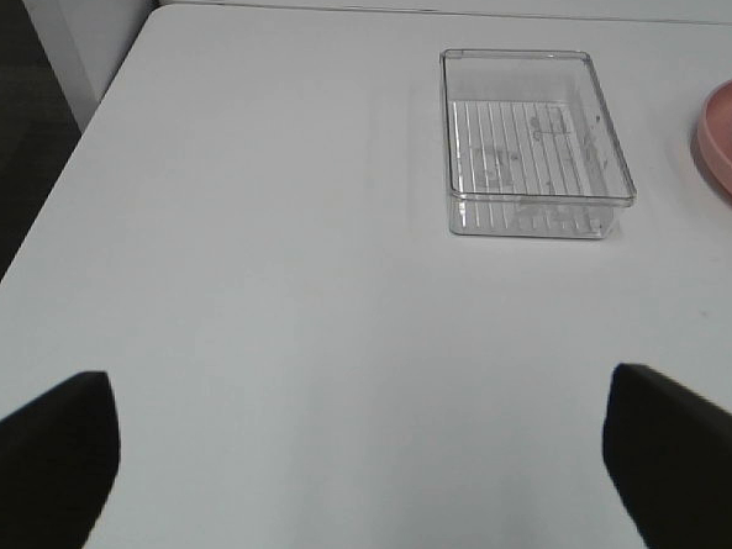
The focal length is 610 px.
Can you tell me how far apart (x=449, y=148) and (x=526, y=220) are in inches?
3.51

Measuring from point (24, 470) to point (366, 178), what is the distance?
1.442 ft

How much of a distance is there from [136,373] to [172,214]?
14.2 centimetres

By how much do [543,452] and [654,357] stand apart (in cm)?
10.8

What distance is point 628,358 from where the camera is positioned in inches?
16.14

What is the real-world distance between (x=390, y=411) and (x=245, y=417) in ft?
0.294

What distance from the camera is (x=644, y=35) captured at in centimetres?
65.6

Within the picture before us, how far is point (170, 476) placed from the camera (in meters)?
0.355

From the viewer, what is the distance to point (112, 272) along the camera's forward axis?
0.446 metres

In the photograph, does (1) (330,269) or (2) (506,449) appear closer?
(2) (506,449)

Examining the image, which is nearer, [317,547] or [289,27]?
[317,547]

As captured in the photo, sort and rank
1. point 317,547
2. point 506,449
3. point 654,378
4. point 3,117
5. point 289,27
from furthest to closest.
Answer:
point 3,117, point 289,27, point 506,449, point 317,547, point 654,378

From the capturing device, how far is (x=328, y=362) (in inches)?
15.86

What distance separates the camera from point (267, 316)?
42.5 cm

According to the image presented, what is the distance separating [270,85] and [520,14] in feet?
0.985

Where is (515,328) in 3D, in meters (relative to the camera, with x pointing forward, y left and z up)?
(0.423, -0.103, -0.037)

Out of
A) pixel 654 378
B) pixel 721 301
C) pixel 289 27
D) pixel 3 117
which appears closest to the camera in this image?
pixel 654 378

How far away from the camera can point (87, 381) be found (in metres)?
0.110

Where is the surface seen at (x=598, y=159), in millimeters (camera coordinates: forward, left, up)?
(497, -189, 94)

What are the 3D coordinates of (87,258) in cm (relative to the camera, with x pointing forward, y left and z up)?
(45.4, 20.7, 1.2)

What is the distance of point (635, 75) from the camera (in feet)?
1.999

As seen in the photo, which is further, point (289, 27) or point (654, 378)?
point (289, 27)

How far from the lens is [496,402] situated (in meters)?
0.387
